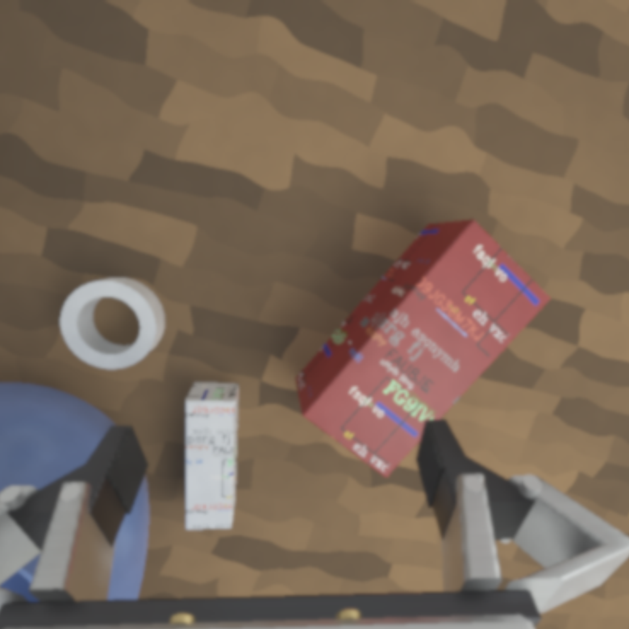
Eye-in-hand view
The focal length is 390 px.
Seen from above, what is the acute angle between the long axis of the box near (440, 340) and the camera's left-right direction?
49°

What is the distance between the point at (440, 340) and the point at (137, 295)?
158 mm

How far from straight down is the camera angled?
12°

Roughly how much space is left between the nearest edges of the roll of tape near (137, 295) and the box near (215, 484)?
32 mm

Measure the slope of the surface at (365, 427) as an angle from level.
0°

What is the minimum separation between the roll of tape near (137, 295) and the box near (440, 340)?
84 mm

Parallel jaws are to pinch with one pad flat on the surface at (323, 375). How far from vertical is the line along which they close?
90°

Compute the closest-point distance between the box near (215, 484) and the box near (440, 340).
35 mm

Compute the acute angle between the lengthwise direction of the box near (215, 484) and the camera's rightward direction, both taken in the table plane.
86°

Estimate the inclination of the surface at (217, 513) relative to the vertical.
90°

